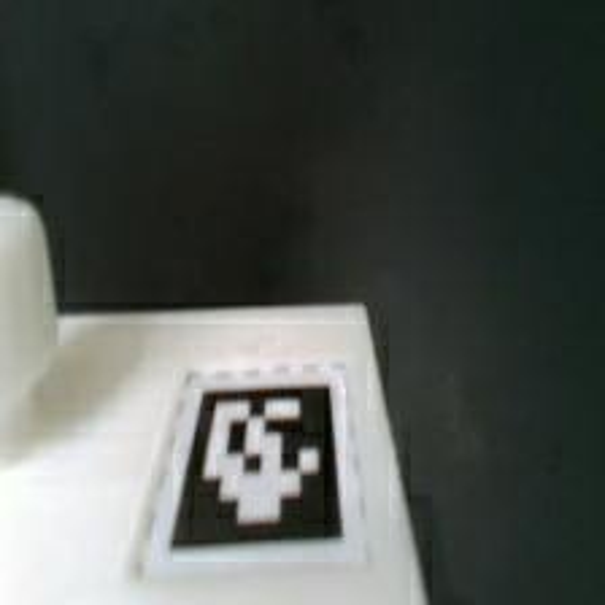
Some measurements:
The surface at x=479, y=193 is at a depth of 4.7 inches.
